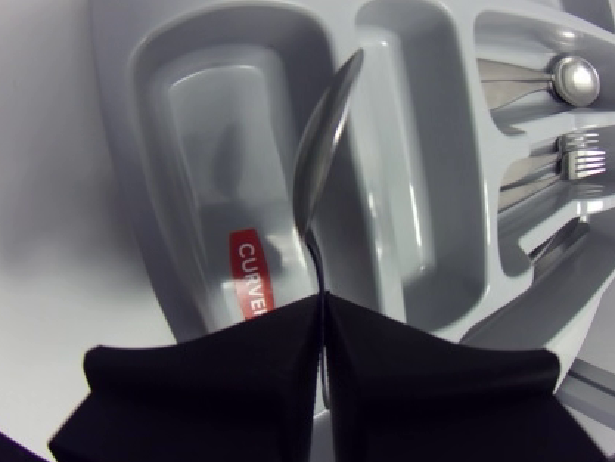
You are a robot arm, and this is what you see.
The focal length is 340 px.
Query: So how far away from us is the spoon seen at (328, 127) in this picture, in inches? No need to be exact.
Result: Looks like 3 inches.
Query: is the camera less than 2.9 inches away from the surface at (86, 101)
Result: nope
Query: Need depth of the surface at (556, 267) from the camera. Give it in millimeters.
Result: Around 216 millimeters.
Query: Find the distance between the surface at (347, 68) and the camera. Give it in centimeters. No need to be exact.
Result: Roughly 8 centimeters from the viewpoint.
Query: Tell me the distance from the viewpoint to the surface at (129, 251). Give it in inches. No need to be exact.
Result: Around 4 inches.
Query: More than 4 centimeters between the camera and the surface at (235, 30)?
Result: yep
